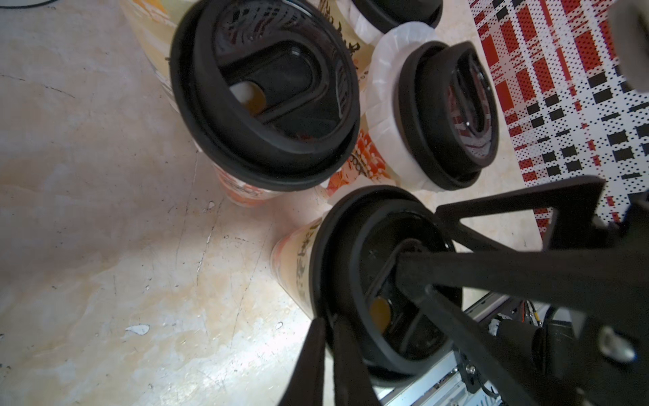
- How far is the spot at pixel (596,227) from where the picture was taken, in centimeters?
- 11.5cm.
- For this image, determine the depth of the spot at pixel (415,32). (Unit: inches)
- 5.9in.
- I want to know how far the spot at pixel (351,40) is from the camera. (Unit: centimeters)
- 16.3cm.
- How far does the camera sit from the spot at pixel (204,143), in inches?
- 3.5in.
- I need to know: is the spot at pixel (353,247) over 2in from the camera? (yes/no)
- Yes.
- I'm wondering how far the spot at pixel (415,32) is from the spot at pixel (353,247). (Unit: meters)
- 0.139m.
